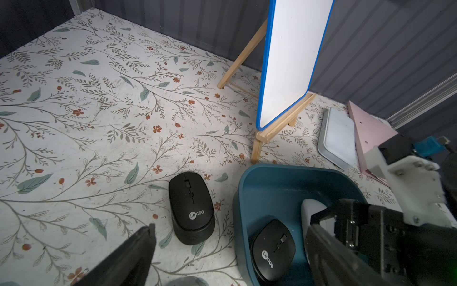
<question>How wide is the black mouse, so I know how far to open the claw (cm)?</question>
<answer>Around 5.8 centimeters</answer>
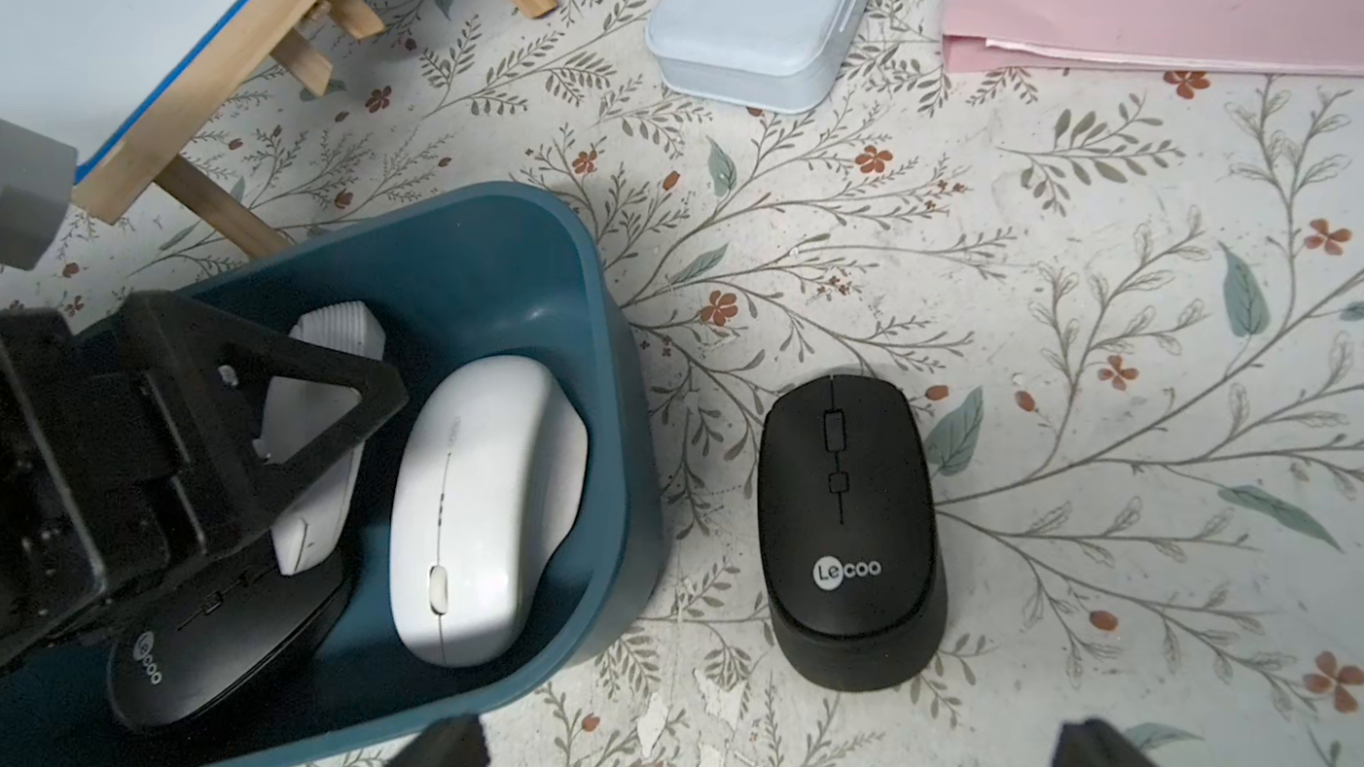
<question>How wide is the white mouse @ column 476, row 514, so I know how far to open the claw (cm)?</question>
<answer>Around 6.3 centimeters</answer>
